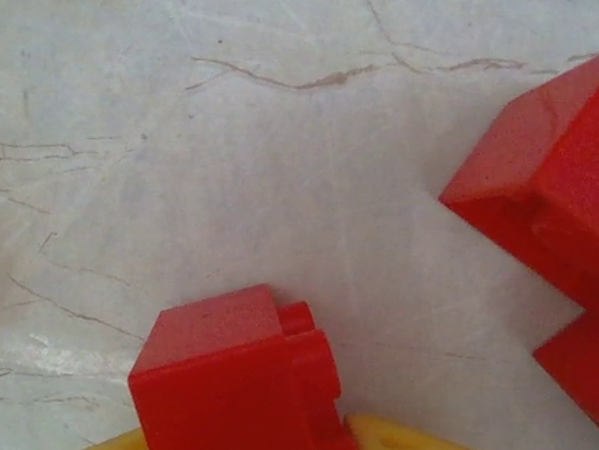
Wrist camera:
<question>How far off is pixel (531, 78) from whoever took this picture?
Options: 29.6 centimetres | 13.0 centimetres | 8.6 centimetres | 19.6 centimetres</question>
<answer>8.6 centimetres</answer>
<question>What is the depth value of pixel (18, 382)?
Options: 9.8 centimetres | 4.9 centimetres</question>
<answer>9.8 centimetres</answer>
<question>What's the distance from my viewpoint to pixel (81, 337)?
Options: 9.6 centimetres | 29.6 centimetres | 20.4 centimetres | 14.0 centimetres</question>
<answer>9.6 centimetres</answer>
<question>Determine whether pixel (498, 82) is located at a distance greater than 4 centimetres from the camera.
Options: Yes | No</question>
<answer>Yes</answer>
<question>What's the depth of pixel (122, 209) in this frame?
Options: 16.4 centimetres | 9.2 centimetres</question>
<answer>9.2 centimetres</answer>
